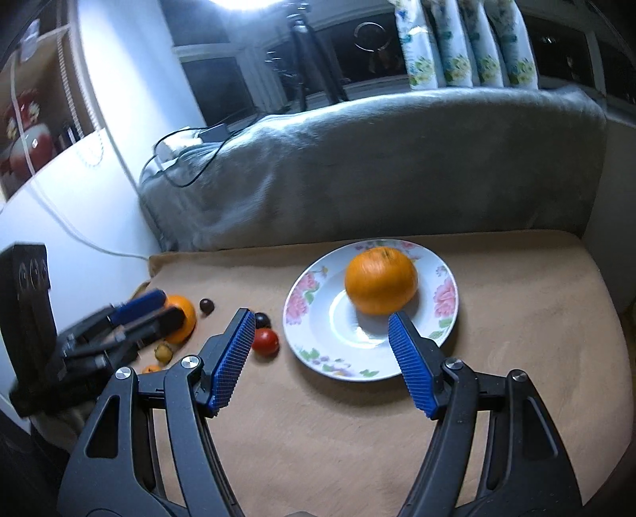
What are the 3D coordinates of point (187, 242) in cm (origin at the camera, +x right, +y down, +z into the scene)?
(-28.6, -2.0, 48.0)

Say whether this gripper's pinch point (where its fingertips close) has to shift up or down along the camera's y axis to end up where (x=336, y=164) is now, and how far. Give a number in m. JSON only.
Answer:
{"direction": "up", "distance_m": 0.136}

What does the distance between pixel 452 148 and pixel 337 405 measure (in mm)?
276

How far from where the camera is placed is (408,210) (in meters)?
0.281

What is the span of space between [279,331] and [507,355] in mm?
246

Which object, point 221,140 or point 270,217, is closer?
point 270,217

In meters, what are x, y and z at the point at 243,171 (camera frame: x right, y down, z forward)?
(-0.104, -0.111, 0.315)

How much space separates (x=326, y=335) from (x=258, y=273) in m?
0.174

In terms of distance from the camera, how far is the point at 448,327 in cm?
17.9

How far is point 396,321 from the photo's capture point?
0.347ft

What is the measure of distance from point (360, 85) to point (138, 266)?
99.1 centimetres

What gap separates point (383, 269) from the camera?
8.63 inches

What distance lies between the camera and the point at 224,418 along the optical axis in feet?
0.649

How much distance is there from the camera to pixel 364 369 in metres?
0.186

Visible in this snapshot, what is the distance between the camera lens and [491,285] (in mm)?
215

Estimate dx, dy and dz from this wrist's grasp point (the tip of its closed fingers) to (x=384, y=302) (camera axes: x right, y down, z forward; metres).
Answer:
(0.058, 0.010, 0.085)

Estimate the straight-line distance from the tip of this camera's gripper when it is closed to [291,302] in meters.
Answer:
0.142

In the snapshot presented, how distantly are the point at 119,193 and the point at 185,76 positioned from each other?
1.367 feet

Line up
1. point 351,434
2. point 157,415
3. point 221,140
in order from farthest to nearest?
1. point 221,140
2. point 157,415
3. point 351,434

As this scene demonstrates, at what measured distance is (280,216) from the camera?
32.9 centimetres

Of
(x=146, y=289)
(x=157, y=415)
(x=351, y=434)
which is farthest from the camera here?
(x=146, y=289)

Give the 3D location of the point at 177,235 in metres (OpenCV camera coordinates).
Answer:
(-0.318, -0.037, 0.485)

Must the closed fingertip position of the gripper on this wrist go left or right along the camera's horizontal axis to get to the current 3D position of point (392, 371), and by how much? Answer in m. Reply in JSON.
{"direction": "right", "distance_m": 0.057}

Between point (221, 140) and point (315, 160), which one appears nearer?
point (315, 160)

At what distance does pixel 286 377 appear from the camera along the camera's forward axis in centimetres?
22.5

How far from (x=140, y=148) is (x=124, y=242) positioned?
0.231 m
